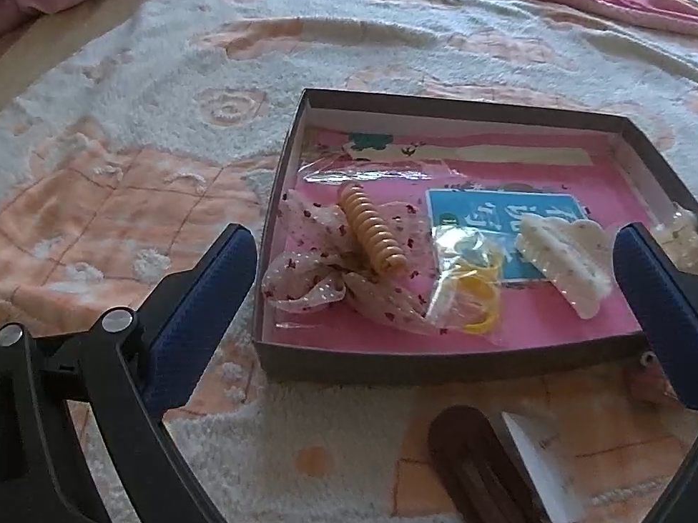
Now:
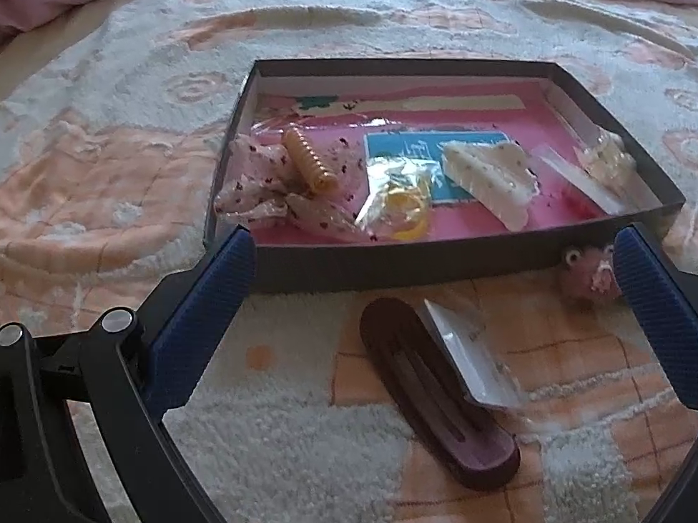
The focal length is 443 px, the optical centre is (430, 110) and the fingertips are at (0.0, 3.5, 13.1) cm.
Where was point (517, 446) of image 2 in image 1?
out of view
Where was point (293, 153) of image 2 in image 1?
[353, 222]
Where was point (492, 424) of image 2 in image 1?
out of view
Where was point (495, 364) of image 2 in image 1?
[567, 476]
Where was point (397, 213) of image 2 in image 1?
[471, 302]
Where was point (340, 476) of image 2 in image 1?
out of view
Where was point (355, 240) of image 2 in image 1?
[423, 333]
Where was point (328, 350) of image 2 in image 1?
[390, 456]
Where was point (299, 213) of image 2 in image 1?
[359, 296]
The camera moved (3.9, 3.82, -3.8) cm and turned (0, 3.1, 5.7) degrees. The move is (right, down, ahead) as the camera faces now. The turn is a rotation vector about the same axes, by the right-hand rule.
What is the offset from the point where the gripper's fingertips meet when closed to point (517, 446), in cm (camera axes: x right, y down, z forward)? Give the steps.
Same point in image 1: out of view, so can't triangulate
Depth by eye ≈ 13.8 cm
Right of the camera ≈ 3.5 cm
Down from the camera ≈ 13.6 cm
From the fingertips = (right, down, depth) - fingertips = (3.5, 13.6, 13.8) - (0.0, 3.5, 13.1) = (3.5, 10.1, 0.7) cm
Would closing now pinch that exact spot? no
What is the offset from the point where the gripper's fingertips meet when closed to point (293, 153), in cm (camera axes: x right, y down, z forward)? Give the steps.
Same point in image 1: (353, 222)
Lens distortion: small
Without the rotation = (353, 222) rotated by (0, -3.1, -5.7) degrees = (340, 232)
Disparity in y = 232 - 153 = 79 px
Pixels from centre = 232 - 110 = 122 px
Depth = (focal length * move down - pixels from centre * move ahead) / disparity = (443 * 3.82 - 122 * (-3.8)) / 79 = (1692.26 - (-463.6)) / 79 = 2155.86 / 79 = 27.3 cm
Right of the camera ≈ -8.8 cm
Down from the camera ≈ 2.8 cm
From the fingertips = (right, down, depth) - fingertips = (-8.8, 2.8, 27.3) - (0.0, 3.5, 13.1) = (-8.8, -0.7, 14.2) cm
Would closing now pinch that exact spot? no
